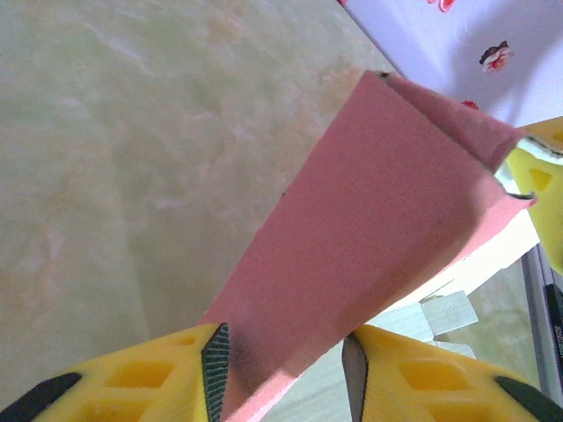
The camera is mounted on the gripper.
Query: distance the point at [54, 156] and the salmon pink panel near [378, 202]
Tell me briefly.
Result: Around 14.0 centimeters.
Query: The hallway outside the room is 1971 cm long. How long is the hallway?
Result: The hallway is 1971 cm long.
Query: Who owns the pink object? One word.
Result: Unknown
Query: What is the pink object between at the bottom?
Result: Two yellow gripper fingers
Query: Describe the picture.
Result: A gripper with yellow and black fingers is around a pink, cardboard-like object above a mottled, marble-look surface, with a white floral-patterned area in the upper right corner.
